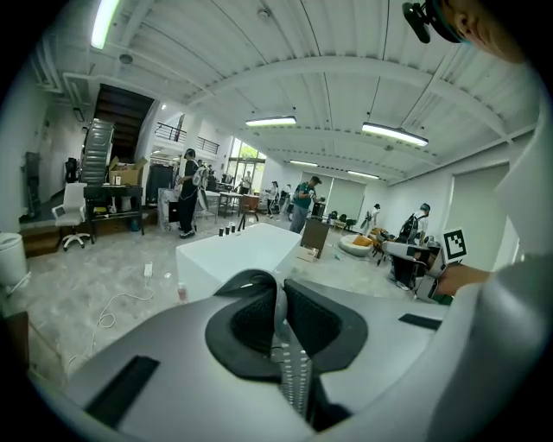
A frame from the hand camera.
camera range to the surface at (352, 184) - 193.8 in
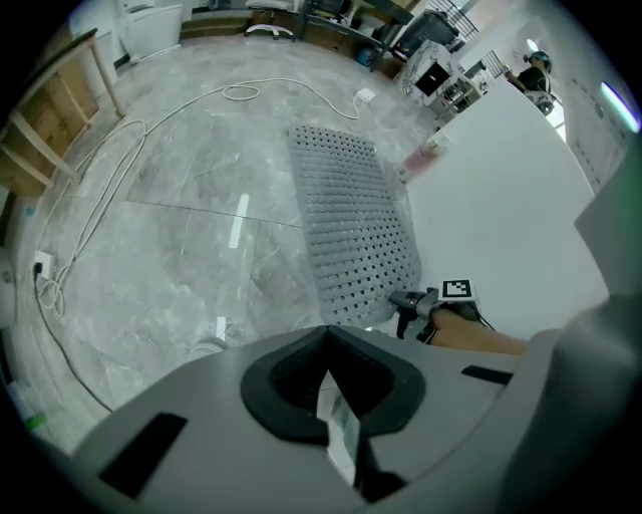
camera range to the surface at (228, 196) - 12.9 in
